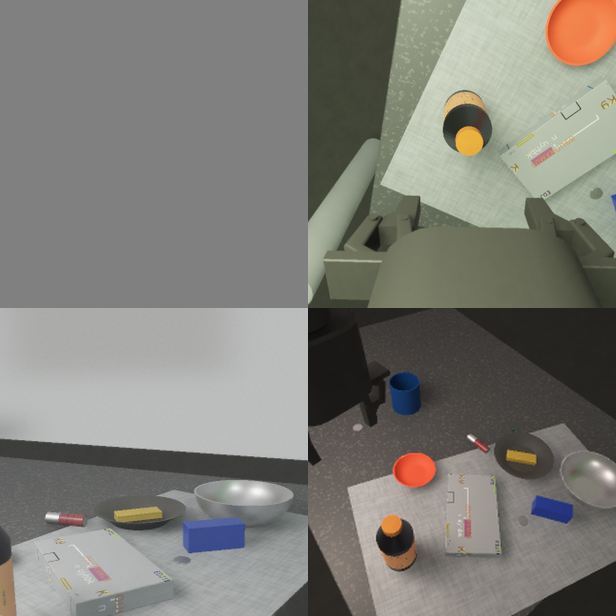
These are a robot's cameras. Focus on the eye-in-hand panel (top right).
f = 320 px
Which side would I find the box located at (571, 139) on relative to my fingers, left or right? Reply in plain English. For alignment with the box located at (571, 139), the direction of travel is right.
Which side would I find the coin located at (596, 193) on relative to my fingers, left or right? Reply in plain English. For alignment with the coin located at (596, 193), the direction of travel is right.
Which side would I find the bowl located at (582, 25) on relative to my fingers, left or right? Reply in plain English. For alignment with the bowl located at (582, 25), the direction of travel is right.
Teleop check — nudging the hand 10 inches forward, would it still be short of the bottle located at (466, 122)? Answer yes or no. No.
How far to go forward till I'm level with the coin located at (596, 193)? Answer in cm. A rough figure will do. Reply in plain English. Counting only the direction the gripper points, the coin located at (596, 193) is ahead of the jaw tips by 32 centimetres.
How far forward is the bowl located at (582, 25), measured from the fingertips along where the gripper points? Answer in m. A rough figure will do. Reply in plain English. The approach depth from the fingertips to the bowl located at (582, 25) is about 0.32 metres.
